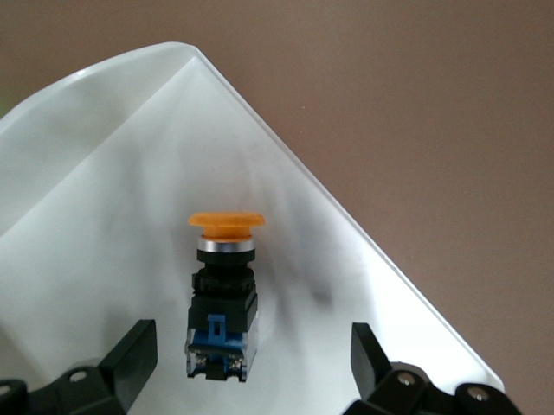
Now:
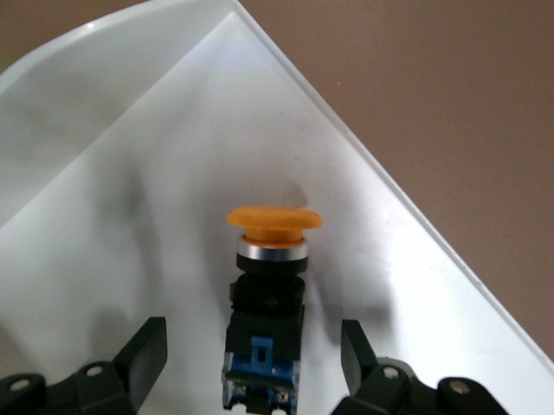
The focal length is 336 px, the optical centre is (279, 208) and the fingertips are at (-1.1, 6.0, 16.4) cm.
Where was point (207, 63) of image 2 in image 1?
[173, 99]
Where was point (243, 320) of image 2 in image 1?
[202, 302]
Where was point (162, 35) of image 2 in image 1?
[134, 79]
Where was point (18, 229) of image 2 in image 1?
[14, 239]
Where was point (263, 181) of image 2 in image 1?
[221, 191]
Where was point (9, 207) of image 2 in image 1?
[6, 221]
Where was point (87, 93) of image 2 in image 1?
[75, 128]
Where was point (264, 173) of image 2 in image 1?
[222, 185]
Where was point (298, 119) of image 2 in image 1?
[249, 141]
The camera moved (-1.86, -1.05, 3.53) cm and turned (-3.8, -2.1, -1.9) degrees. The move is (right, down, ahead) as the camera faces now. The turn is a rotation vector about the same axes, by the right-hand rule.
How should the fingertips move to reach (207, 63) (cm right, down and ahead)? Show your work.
Same point in image 1: (173, 99)
Lens distortion: small
Corrected for the turn = (173, 99) rotated by (3.8, 2.1, 1.9) degrees = (188, 72)
Parallax in x = 188 - 207 = -19 px
Pixels from centre = 188 - 279 = -91 px
Depth = (focal length * move right - pixels from centre * move ahead) / parallax = (336 * (-1.86) - (-91) * 3.53) / (-19) = (-624.96 - (-321.23)) / (-19) = -303.73 / (-19) = 16.0 cm
Right of the camera = (x - centre x) * depth / focal length = (207 - 279) * 16.0 / 336 = -3.4 cm
Down from the camera = (y - centre y) * depth / focal length = (63 - 208) * 16.0 / 336 = -6.9 cm
Offset = (right, down, depth) - fingertips = (-3.4, -6.9, 16.0) - (-1.1, 6.0, 16.4) = (-2.3, -12.9, -0.4) cm
Between the fingers? no
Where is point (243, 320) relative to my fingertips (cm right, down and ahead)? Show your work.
Same point in image 1: (202, 302)
Lens distortion: small
Corrected for the turn = (202, 302) rotated by (3.8, 2.1, 1.9) degrees = (213, 275)
Parallax in y = 275 - 320 = -45 px
Pixels from centre = 275 - 208 = 67 px
Depth = (focal length * move down - pixels from centre * move ahead) / parallax = (336 * (-1.05) - 67 * 3.53) / (-45) = (-352.8 - 236.51) / (-45) = -589.31 / (-45) = 13.1 cm
Right of the camera = (x - centre x) * depth / focal length = (243 - 279) * 13.1 / 336 = -1.4 cm
Down from the camera = (y - centre y) * depth / focal length = (320 - 208) * 13.1 / 336 = 4.4 cm
Offset = (right, down, depth) - fingertips = (-1.4, 4.4, 13.1) - (-1.1, 6.0, 16.4) = (-0.3, -1.6, -3.3) cm
Between the fingers? no
